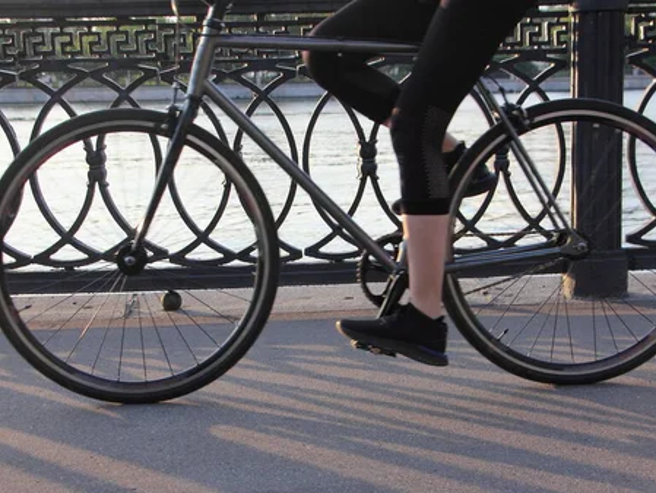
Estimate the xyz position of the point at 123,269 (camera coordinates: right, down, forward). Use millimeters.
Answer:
(-653, 75, 3733)

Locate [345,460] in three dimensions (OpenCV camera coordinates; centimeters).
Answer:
(5, 62, 339)

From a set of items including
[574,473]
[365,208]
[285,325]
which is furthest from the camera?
[365,208]

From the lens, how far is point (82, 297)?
552 cm

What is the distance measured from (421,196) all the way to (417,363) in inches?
37.1

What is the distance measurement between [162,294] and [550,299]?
5.75 feet

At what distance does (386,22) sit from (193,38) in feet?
6.62

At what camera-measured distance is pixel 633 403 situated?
3.82 meters

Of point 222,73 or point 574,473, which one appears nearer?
point 574,473

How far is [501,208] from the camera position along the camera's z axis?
6029 mm

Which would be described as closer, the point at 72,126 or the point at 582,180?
the point at 72,126

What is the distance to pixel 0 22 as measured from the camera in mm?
5433

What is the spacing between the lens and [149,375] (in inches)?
161

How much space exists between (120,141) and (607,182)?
2.00m

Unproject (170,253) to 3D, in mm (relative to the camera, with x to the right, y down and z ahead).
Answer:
(-719, 33, 5332)

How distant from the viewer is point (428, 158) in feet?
11.6

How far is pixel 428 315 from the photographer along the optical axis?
3.64 meters

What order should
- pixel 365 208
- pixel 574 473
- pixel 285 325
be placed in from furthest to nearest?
pixel 365 208, pixel 285 325, pixel 574 473

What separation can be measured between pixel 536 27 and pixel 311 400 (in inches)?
99.0

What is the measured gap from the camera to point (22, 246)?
6.63m

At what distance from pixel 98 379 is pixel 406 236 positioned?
3.68 feet

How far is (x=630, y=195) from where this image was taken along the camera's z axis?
336 inches

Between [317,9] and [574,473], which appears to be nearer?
[574,473]
